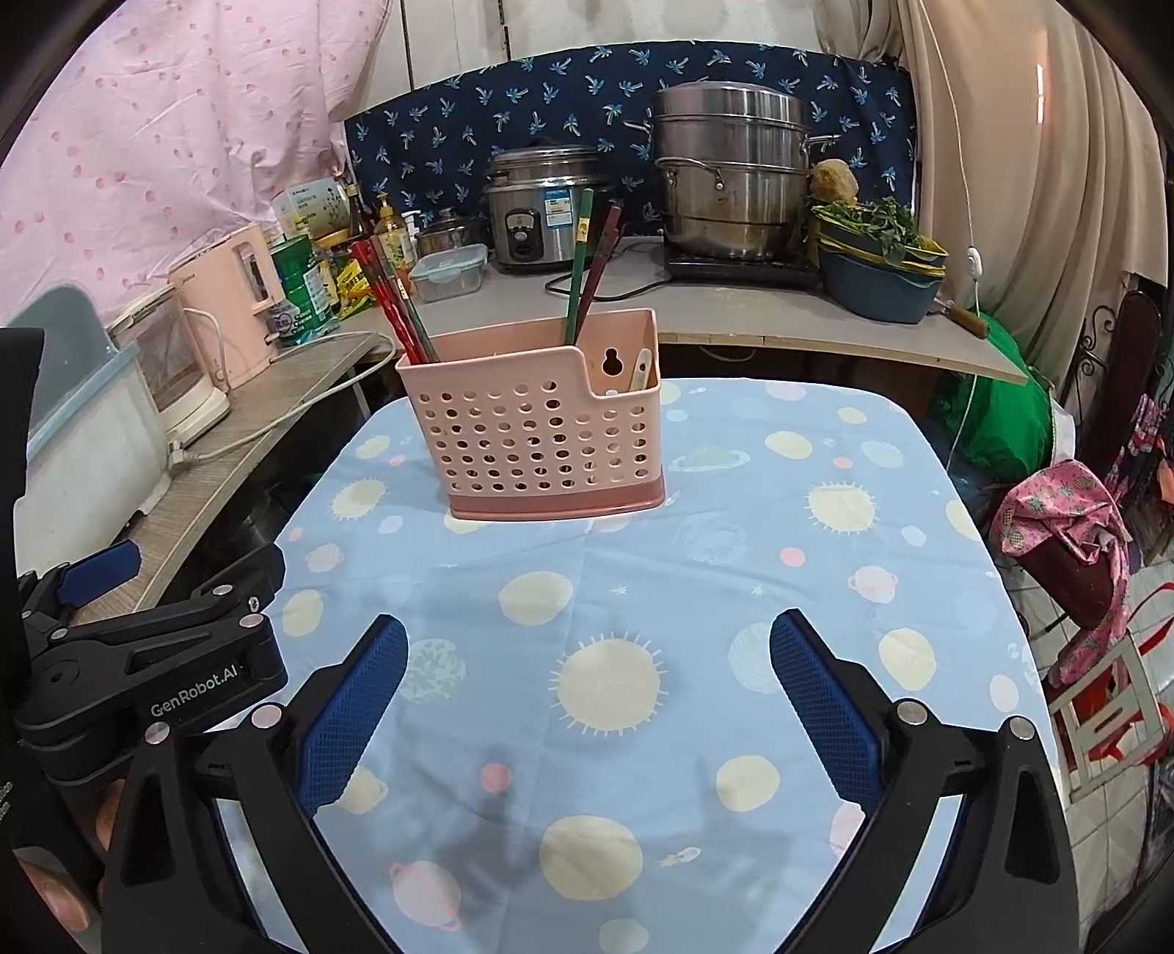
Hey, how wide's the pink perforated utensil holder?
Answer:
7.0 in
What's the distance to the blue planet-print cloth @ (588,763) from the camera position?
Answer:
8.7 in
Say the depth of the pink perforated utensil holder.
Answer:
12.6 in
